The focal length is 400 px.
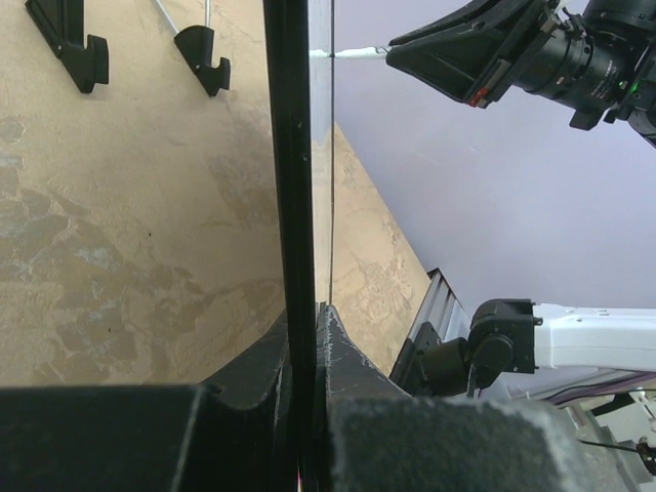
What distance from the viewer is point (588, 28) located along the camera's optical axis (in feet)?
1.14

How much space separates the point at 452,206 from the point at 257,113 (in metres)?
0.39

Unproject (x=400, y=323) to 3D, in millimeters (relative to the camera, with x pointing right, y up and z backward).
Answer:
(89, -100, -543)

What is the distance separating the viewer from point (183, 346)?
263 mm

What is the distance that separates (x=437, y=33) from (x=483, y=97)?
0.07 m

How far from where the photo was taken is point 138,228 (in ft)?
0.91

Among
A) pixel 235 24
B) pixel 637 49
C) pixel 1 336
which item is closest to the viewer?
pixel 1 336

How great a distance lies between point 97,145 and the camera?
28.1 cm

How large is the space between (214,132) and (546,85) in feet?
1.03

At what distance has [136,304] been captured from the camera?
0.25 metres

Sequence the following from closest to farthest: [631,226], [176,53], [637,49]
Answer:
1. [637,49]
2. [176,53]
3. [631,226]

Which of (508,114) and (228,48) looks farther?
(508,114)

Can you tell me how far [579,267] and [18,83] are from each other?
0.76 m

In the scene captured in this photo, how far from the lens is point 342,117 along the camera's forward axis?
740 mm

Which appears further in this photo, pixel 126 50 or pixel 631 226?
pixel 631 226

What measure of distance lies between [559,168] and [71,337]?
0.69 metres

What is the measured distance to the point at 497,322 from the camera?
16.94 inches

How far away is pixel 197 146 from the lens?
1.210 ft

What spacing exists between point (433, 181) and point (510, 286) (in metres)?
0.24

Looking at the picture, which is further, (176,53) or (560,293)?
(560,293)

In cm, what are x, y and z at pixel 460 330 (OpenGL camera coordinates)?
(22.3, -14.3, -70.3)

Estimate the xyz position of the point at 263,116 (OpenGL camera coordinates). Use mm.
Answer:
(-89, 168, -502)

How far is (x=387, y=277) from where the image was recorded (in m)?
0.58
